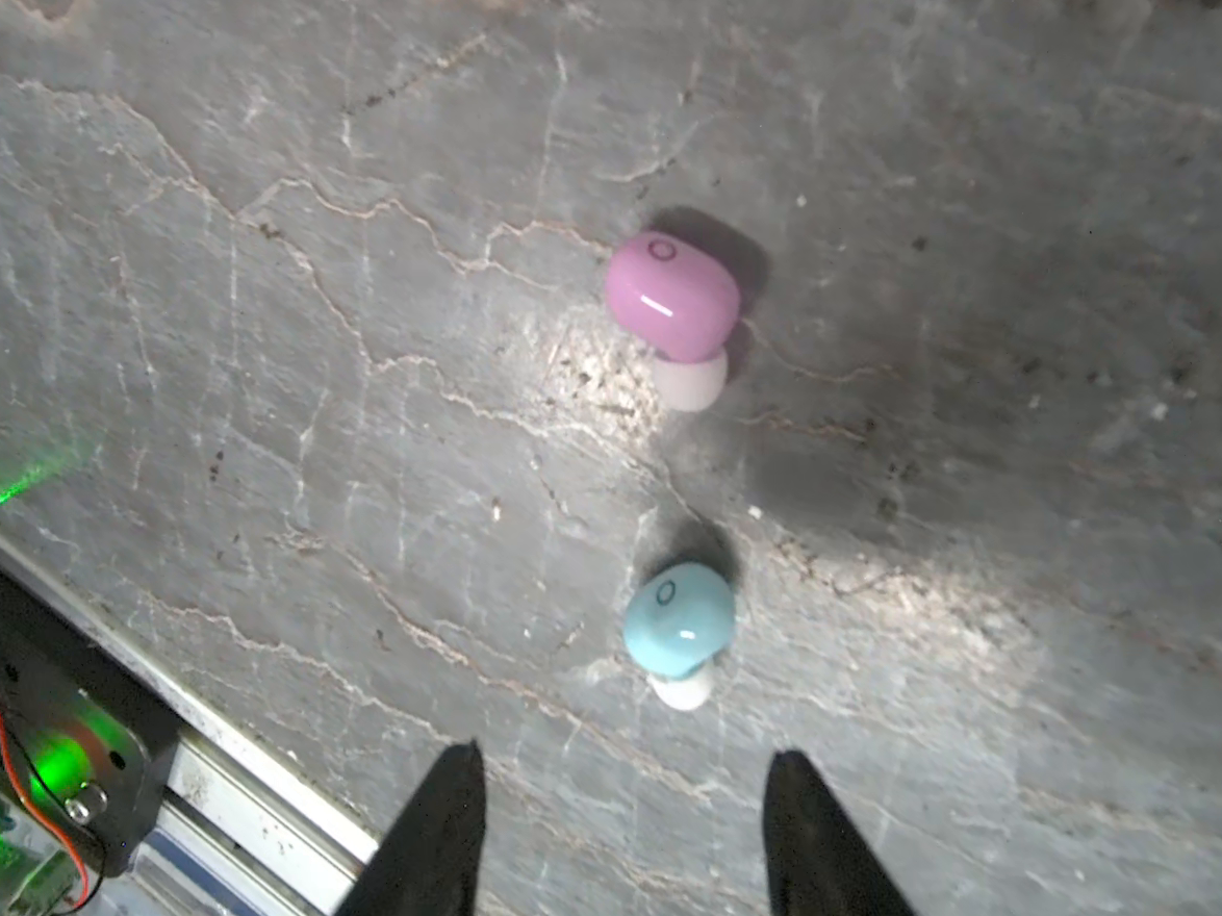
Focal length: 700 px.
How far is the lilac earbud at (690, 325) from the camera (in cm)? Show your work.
Physical size ≈ 2.5 cm
Endpoints: (637, 236), (723, 381)
Apparent size = √((723 − 637)² + (381 − 236)²) = 169 px
Depth = focal length × physical size / apparent size = 700 × 2.5 / 169 = 10.4 cm
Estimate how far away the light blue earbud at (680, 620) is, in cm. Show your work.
Physical size ≈ 2.1 cm
Endpoints: (654, 683), (704, 566)
Apparent size = √((704 − 654)² + (683 − 566)²) = 127 px
Depth = focal length × physical size / apparent size = 700 × 2.1 / 127 = 11.6 cm
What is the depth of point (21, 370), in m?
0.173
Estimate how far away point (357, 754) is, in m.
0.176
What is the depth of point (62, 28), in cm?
13.9
